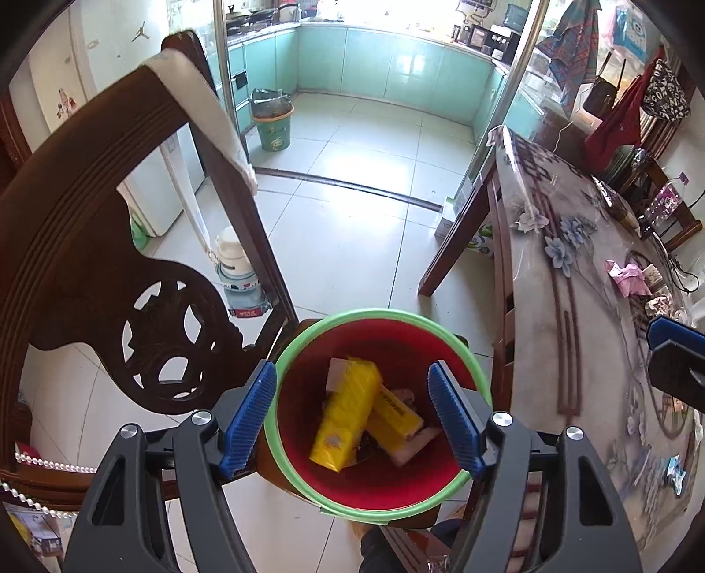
From the camera's viewpoint, the closer of the spot at (523,482) and the spot at (219,388) is the spot at (523,482).
In this image, the depth of the spot at (157,341) is roughly 21.4 centimeters.
The spot at (372,152) sits 156.3 centimeters from the camera.
The camera is separated from the spot at (189,386) by 26.7 centimeters.
Of the spot at (162,124) and the spot at (213,214), the more remote from the camera is the spot at (213,214).
Going straight from the spot at (372,152) to the spot at (162,124) covers 163.5 centimeters.
